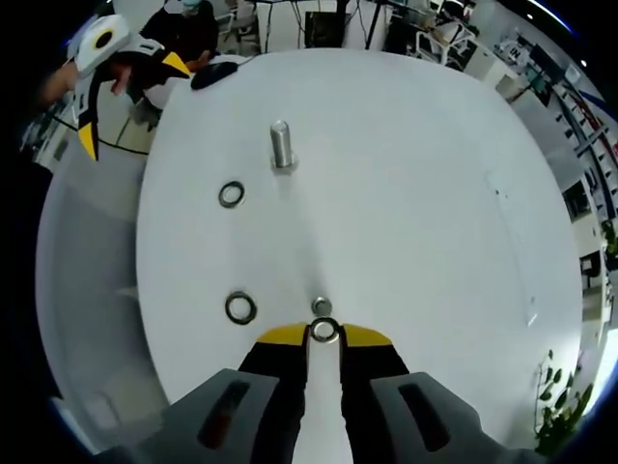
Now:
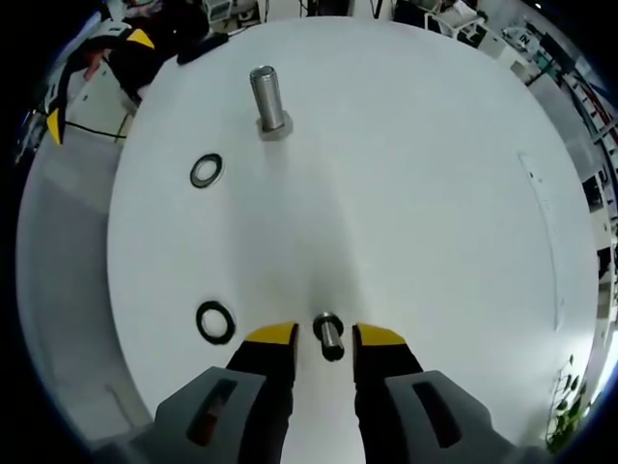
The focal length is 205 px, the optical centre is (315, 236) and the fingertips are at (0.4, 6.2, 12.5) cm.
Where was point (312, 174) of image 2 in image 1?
[312, 200]
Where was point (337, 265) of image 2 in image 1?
[331, 272]
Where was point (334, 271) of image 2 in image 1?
[329, 276]
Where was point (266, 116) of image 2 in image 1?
[279, 156]
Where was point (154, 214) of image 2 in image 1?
[185, 226]
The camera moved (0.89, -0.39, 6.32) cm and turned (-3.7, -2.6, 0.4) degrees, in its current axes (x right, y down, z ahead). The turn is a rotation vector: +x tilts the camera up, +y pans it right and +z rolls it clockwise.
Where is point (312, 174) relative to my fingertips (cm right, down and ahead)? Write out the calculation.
Same point in image 1: (312, 200)
Lens distortion: too large to triangulate
Estimated depth: about 15.6 cm
Right of the camera: about -0.3 cm
Down from the camera: about -4.9 cm
From the fingertips = (right, down, depth) - fingertips = (-0.3, -4.9, 15.6) - (0.4, 6.2, 12.5) = (-0.7, -11.1, 3.1) cm
Between the fingers? no
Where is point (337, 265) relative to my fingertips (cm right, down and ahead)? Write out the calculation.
Same point in image 1: (331, 272)
Lens distortion: small
Without the rotation = (331, 272) rotated by (3.7, 2.6, -0.4) degrees = (340, 258)
Shift in y = 258 - 265 = -7 px, too small to triangulate
Estimated depth: about 14.1 cm
Right of the camera = (x - centre x) * depth / focal length = (337 - 315) * 14.1 / 205 = 1.5 cm
Down from the camera = (y - centre y) * depth / focal length = (265 - 236) * 14.1 / 205 = 2.0 cm
From the fingertips = (right, down, depth) - fingertips = (1.5, 2.0, 14.1) - (0.4, 6.2, 12.5) = (1.1, -4.2, 1.6) cm
Between the fingers? no
